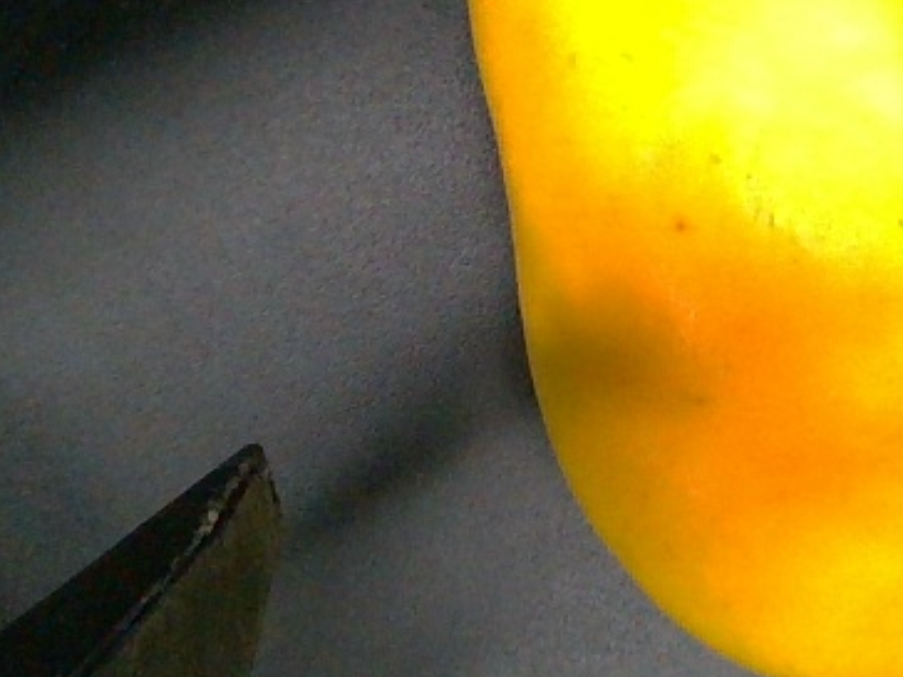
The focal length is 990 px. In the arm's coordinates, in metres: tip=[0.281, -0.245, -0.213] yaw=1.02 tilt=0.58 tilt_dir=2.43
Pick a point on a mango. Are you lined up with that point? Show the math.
Mango: at (775, 348)
Going straight down, the gripper lands at: (646, 459)
Gap right in the picture ≈ 0.012 m
Gap up in the picture ≈ 0.013 m
Picture right, in the arm's axes = (cos(yaw), sin(yaw)) = (cos(1.02), sin(1.02)) = (0.523, 0.852)
Picture up, in the arm's axes = (-sin(yaw), cos(yaw)) = (-0.852, 0.523)
Move = gap right * picture right + gap up * picture up = 0.012 * (0.523, 0.852) + 0.013 * (-0.852, 0.523) = (-0.005, 0.017) m
Goal = tip + move = (0.281, -0.245) + (-0.005, 0.017) = (0.276, -0.228) m
Length of the move = sqrt((-0.005)^2 + 0.017^2) = 0.018 m
Lined up (within 0.02 m)? 0.018 < 0.02, so yes
